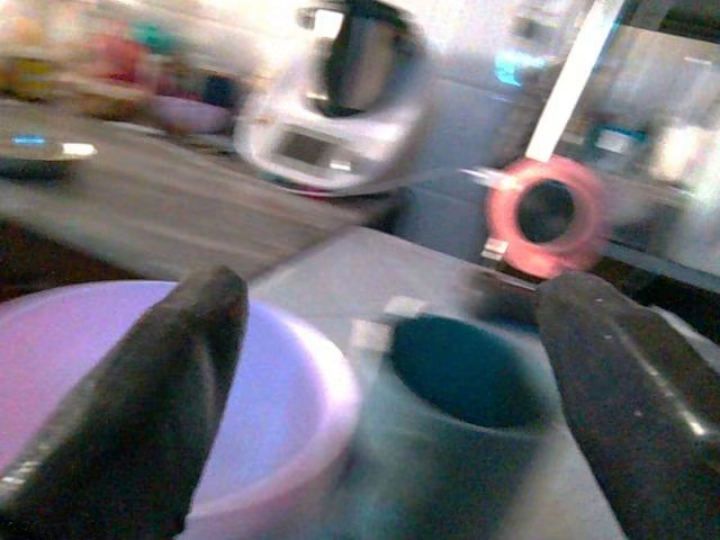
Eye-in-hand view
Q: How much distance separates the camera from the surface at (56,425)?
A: 5.6cm
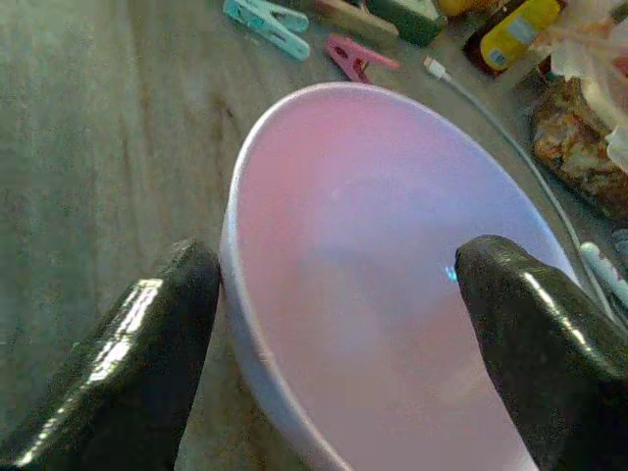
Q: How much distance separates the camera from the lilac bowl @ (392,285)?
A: 16.3cm
